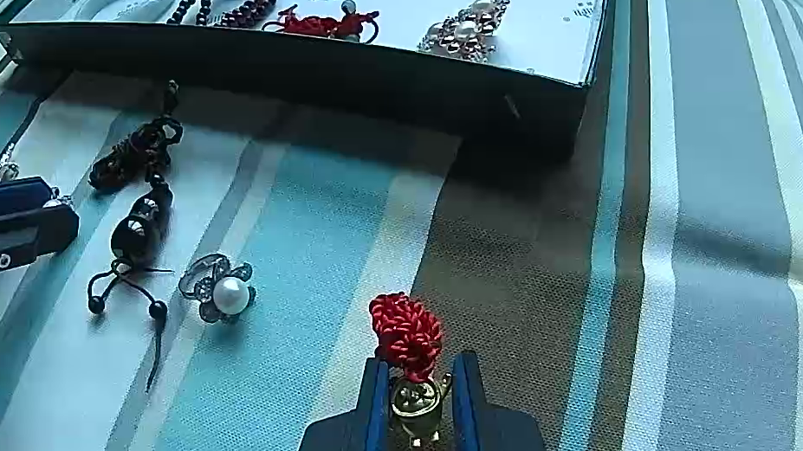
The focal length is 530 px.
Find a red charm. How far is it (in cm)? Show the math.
Position in the image: (407, 328)
Opposite edges: (378, 342), (441, 332)
Apparent span = √((441 − 378)² + (342 − 332)²) = 64 px
True span ≈ 1.5 cm
Depth = focal length × true span ÷ apparent span = 530 × 1.5 ÷ 64 = 12.4 cm
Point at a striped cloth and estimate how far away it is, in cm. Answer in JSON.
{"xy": [802, 285], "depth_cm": 14.7}
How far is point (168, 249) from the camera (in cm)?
16.9
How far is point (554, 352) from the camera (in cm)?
14.2
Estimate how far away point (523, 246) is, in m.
0.16
